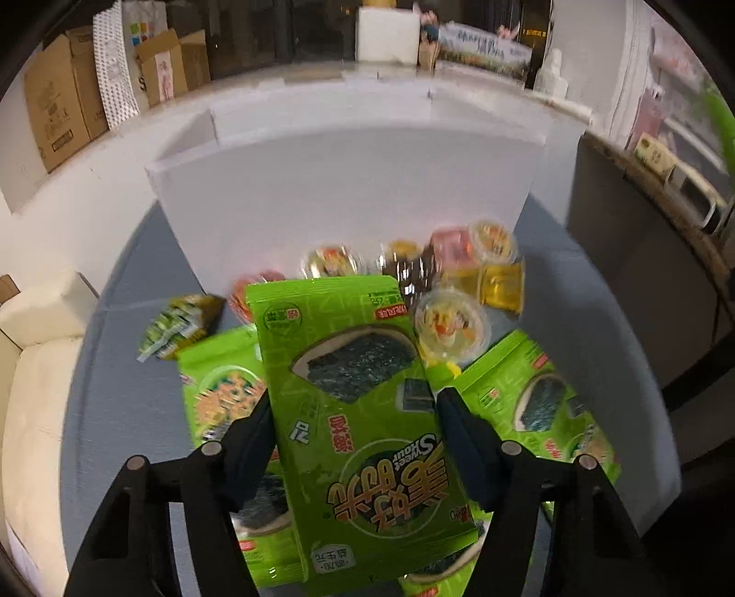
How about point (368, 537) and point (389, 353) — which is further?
point (389, 353)

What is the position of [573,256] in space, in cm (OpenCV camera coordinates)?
(24.7, -7.2, 25.8)

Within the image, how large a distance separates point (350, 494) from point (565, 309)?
0.785 ft

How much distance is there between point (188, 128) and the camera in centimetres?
17.0

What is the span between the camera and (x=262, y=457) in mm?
84

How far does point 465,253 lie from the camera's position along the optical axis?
199 millimetres

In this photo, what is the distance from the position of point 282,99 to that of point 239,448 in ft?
1.13

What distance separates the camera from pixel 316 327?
11.9 centimetres

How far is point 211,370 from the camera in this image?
0.470 ft

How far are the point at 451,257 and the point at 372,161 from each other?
0.286ft

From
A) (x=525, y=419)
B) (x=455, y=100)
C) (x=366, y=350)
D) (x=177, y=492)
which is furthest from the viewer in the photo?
(x=455, y=100)

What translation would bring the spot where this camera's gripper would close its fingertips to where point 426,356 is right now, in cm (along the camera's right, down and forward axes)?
(3.5, -1.4, 2.0)

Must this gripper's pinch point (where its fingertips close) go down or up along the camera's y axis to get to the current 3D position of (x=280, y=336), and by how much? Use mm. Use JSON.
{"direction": "up", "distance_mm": 27}

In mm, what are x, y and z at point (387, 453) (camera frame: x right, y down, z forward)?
(9, 49, 95)

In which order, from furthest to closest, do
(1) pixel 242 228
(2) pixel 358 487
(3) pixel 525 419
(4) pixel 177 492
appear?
(1) pixel 242 228 > (3) pixel 525 419 > (2) pixel 358 487 > (4) pixel 177 492

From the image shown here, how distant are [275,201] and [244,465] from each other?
146 millimetres

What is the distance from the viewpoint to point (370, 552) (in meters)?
0.07

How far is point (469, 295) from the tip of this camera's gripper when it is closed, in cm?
9.4

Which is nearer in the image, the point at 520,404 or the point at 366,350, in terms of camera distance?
the point at 366,350

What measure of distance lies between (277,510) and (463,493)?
3.49 inches

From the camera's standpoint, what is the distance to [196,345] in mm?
153

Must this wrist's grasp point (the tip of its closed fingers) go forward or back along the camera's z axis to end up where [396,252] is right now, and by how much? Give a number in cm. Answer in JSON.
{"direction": "forward", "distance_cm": 6.5}

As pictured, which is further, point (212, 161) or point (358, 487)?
point (212, 161)

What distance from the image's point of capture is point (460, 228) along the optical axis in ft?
0.71

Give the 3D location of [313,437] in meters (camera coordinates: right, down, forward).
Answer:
(-0.018, 0.043, 0.095)

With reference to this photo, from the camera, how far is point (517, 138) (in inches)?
6.06

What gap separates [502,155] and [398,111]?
0.659ft
